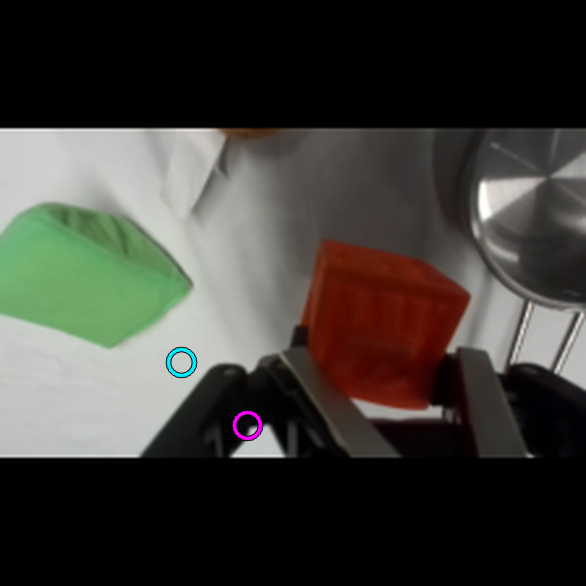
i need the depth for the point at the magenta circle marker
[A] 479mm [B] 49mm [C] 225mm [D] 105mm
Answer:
D
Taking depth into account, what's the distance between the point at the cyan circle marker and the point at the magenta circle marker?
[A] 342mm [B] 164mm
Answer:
B
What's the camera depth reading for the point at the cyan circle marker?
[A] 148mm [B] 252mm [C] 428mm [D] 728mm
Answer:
B
